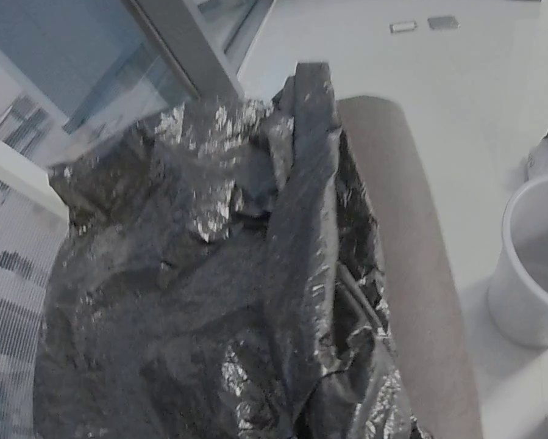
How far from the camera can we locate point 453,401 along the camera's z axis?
0.117m

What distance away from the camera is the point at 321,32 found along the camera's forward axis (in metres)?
1.481

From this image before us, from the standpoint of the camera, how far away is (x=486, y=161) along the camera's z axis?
2.285ft

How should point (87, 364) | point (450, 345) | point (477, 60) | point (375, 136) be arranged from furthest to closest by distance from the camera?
point (477, 60) > point (375, 136) > point (87, 364) > point (450, 345)

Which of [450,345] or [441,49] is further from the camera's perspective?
[441,49]

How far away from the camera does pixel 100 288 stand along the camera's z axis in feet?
0.747

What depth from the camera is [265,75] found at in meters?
1.393

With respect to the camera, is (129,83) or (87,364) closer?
(87,364)

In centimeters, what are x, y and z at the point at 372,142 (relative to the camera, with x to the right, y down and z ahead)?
(7.0, -5.9, 23.2)

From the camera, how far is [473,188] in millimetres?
667

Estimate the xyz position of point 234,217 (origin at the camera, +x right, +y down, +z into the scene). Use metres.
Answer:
(-0.025, -0.002, 0.204)

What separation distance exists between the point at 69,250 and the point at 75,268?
0.095 feet

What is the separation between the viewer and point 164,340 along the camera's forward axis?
17.5 centimetres

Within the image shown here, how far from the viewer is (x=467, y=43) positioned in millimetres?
1038

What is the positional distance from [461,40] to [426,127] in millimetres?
571

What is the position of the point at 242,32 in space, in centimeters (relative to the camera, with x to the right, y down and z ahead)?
(-20.5, -104.2, 173.4)

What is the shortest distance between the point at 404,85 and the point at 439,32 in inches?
17.02

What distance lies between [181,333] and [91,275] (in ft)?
0.386

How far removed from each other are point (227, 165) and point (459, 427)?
213 mm

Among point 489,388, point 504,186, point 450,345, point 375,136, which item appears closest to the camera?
point 450,345

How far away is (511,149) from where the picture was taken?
2.259 ft

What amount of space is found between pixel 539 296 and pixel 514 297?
0.083 meters

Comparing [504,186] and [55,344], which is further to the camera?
[504,186]
